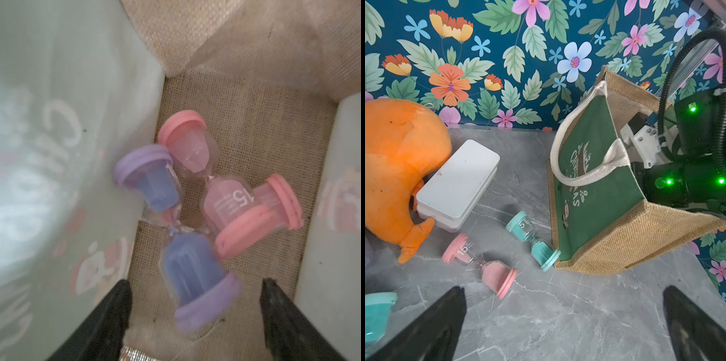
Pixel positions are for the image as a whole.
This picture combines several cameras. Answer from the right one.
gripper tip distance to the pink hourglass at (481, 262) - 27.5 cm
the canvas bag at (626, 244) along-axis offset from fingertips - 15.9 cm
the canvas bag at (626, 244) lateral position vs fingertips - right by 8.5 cm
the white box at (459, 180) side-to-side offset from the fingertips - left by 16.9 cm
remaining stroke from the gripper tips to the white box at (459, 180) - 22.4 cm
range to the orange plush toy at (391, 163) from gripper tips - 30.6 cm
